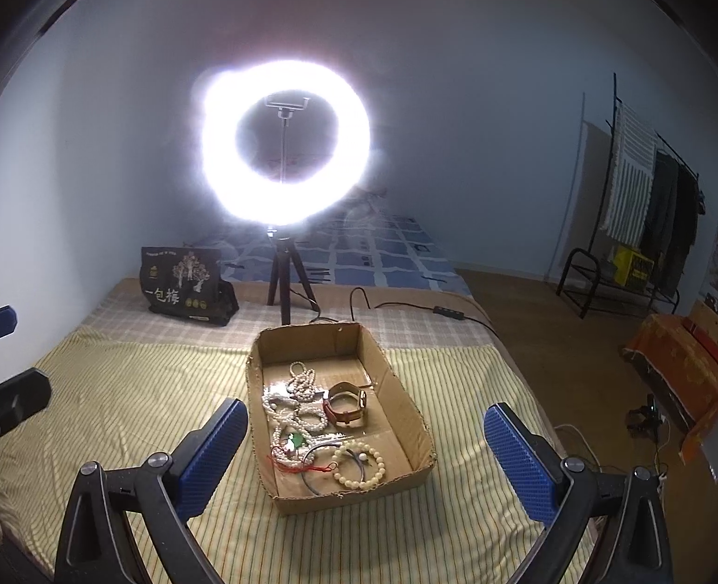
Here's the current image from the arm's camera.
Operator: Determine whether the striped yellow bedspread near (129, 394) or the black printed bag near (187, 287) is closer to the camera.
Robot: The striped yellow bedspread.
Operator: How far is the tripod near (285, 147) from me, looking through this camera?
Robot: Approximately 16.1 inches.
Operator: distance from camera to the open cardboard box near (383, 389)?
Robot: Approximately 14.5 inches.
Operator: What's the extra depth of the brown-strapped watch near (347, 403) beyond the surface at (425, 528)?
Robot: Approximately 6.1 inches.
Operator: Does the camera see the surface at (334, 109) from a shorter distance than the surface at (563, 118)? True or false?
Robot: True.
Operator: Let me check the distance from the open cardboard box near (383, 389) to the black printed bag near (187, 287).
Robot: Approximately 16.4 inches.
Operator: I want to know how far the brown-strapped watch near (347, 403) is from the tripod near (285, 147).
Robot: Approximately 15.8 inches.
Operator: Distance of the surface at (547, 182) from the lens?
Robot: Approximately 62.1 inches.
